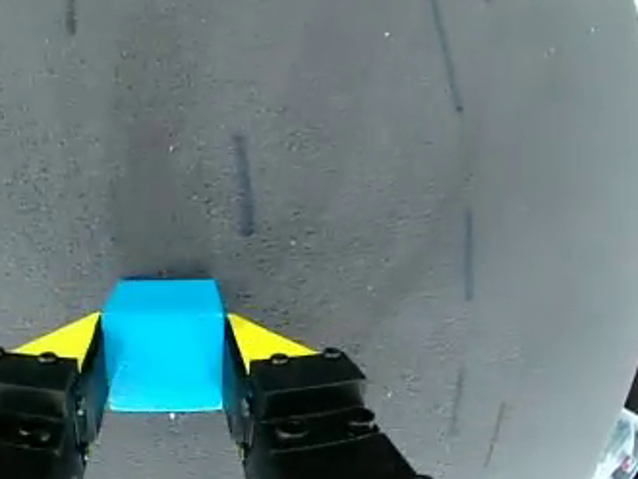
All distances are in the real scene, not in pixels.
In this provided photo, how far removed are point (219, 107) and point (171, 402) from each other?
8.5cm

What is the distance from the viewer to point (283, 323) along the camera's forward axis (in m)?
0.13

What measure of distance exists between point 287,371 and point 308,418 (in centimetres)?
1.1

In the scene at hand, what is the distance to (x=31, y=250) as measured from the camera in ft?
0.34

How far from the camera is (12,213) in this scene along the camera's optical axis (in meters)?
0.10

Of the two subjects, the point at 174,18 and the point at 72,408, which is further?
the point at 174,18

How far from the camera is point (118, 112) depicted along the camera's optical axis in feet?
0.35

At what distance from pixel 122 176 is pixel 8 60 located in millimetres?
55

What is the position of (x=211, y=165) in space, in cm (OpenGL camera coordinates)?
(-3.2, 2.2, -11.7)

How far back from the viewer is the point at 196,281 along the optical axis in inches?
4.48

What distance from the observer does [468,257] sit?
0.15 m

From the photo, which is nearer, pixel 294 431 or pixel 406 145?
pixel 294 431

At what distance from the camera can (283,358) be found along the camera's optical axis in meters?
0.08

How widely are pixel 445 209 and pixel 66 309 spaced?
13.4 centimetres

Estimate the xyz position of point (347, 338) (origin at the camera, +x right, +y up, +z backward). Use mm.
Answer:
(11, -35, -142)

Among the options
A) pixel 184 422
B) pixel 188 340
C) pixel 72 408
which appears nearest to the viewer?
pixel 72 408

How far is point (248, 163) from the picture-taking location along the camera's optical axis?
121mm

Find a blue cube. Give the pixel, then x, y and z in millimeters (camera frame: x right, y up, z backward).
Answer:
[161,352], at (-35, -28, -89)
